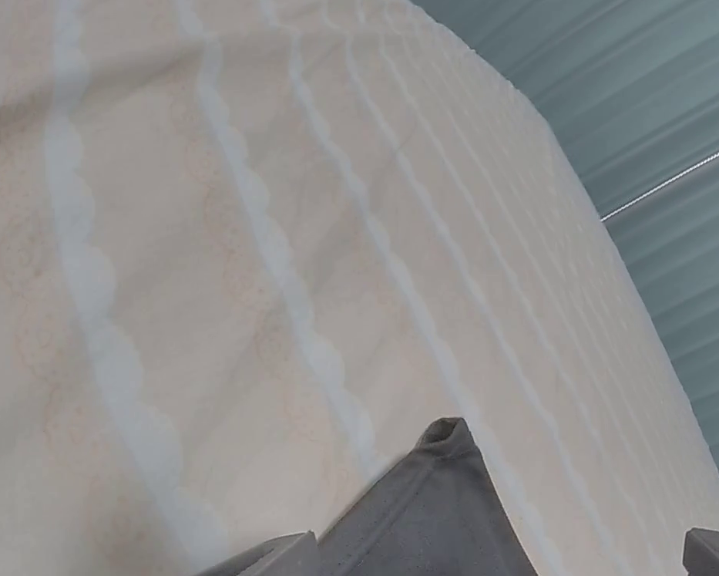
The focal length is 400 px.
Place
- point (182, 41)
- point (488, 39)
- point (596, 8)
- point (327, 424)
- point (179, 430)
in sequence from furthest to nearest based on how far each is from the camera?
point (488, 39) → point (596, 8) → point (182, 41) → point (327, 424) → point (179, 430)

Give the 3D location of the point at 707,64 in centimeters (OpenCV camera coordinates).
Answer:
(108.1, -82.8, 92.7)

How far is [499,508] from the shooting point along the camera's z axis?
0.582 feet

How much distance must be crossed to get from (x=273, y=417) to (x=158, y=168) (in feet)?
0.352

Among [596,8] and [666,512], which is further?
[596,8]

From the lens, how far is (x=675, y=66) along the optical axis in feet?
3.296

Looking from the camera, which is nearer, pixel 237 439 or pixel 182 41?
pixel 237 439

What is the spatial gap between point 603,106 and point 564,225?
0.989 metres

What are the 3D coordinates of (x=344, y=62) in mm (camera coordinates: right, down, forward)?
(-21, -178, 310)

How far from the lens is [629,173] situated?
116.1 centimetres

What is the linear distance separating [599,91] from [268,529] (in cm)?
160.3

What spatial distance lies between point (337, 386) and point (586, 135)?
1.481 meters

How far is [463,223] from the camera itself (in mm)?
317

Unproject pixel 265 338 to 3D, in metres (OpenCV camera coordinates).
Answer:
(-0.036, 0.019, 0.158)

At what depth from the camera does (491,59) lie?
148.6cm

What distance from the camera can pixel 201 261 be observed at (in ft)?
0.514

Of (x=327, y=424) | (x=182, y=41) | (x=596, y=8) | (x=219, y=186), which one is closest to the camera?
(x=327, y=424)

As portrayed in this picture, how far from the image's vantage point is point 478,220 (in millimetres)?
343

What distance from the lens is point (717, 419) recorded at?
982 mm

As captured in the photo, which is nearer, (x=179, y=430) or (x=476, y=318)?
(x=179, y=430)

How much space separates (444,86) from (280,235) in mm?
386

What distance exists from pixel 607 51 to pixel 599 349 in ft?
4.414

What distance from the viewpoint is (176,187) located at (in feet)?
0.537
